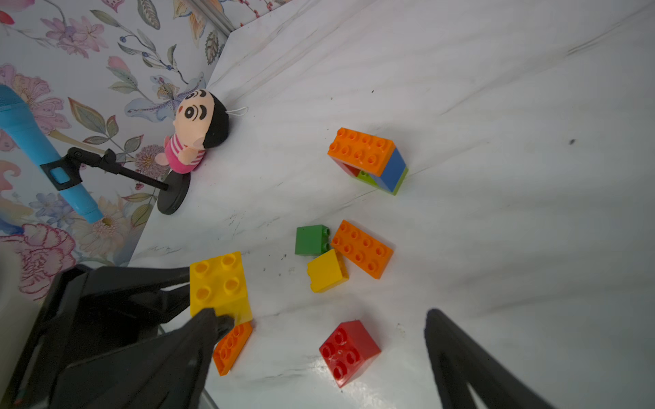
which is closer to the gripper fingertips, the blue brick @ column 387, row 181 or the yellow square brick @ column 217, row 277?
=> yellow square brick
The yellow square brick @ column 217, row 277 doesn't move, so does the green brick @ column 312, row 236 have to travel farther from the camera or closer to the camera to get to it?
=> closer
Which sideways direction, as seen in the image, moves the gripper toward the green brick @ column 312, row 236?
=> left
